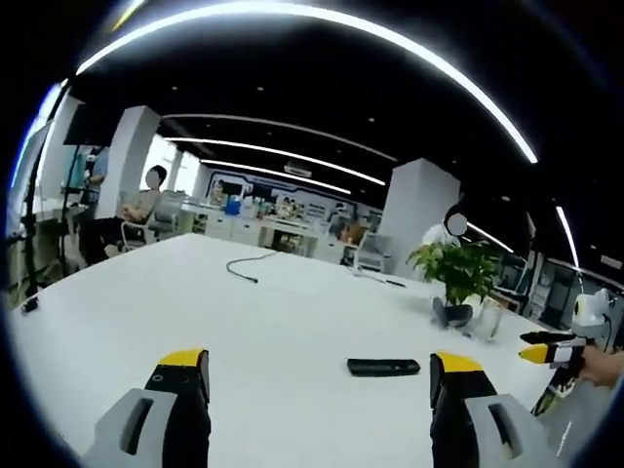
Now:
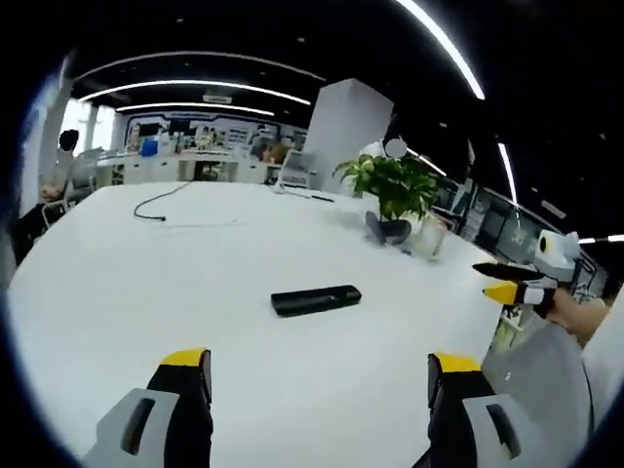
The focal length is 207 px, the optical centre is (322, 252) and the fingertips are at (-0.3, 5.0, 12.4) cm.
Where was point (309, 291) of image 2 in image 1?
[378, 360]
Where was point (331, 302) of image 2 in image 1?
[396, 371]
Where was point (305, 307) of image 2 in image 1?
[374, 373]
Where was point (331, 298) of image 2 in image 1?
[396, 368]
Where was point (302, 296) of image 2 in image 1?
[372, 363]
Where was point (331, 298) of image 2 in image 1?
[395, 368]
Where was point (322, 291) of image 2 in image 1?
[389, 361]
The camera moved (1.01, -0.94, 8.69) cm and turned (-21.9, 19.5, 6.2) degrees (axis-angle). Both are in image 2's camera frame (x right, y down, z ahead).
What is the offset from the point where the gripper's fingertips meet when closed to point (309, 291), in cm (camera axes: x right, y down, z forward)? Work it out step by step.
In image 1: (378, 360)
Lens distortion: too large to triangulate
Depth ~ 32.2 cm
Right of the camera ~ -2.2 cm
Down from the camera ~ 6.0 cm
Offset = (right, down, depth) - fingertips = (-2.2, 6.0, 32.2) - (-0.3, 5.0, 12.4) = (-1.9, 1.0, 19.8) cm
Between the fingers? no
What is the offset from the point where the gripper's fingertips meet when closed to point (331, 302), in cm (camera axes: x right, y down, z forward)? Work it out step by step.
In image 1: (396, 371)
Lens distortion: too large to triangulate
Depth ~ 31.3 cm
Right of the camera = (x - centre x) * depth / focal length = (331 - 322) * 31.3 / 207 = 1.4 cm
Down from the camera = (y - centre y) * depth / focal length = (302 - 252) * 31.3 / 207 = 7.6 cm
Offset = (right, down, depth) - fingertips = (1.4, 7.6, 31.3) - (-0.3, 5.0, 12.4) = (1.7, 2.6, 18.9) cm
Between the fingers? no
